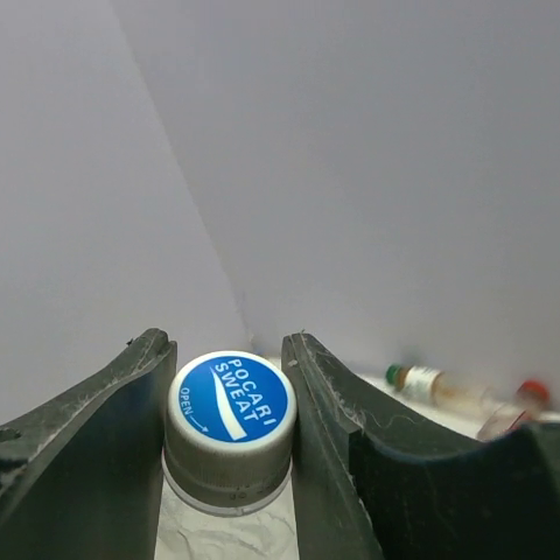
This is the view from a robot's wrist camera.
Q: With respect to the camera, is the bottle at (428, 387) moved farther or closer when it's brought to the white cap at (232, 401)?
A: Closer
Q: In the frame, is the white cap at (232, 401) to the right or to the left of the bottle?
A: Left
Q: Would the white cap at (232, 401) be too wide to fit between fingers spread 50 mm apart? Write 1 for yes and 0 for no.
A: 0
